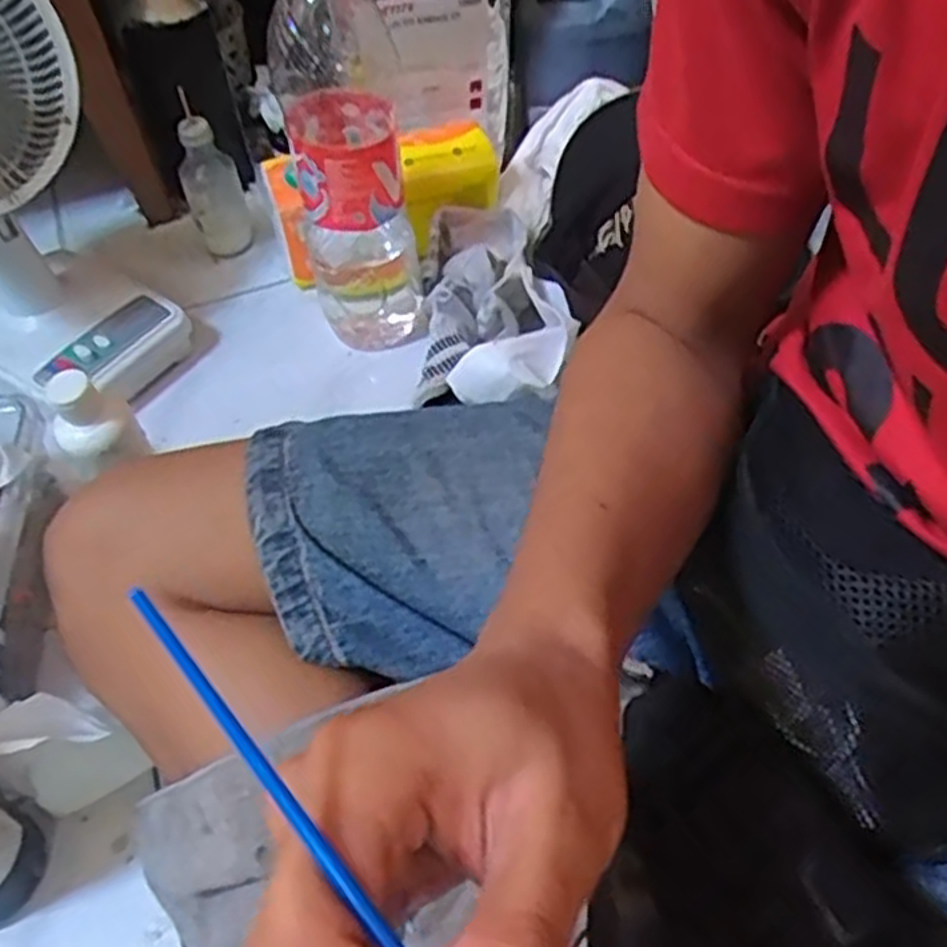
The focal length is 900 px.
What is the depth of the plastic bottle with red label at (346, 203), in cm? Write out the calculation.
Opposite edges: (334, 87), (379, 350)
True size ≈ 21.6 cm
Apparent size = √((379 − 334)² + (350 − 87)²) = 267 px
Depth = focal length × true size / apparent size = 900 × 21.6 / 267 = 72.8 cm
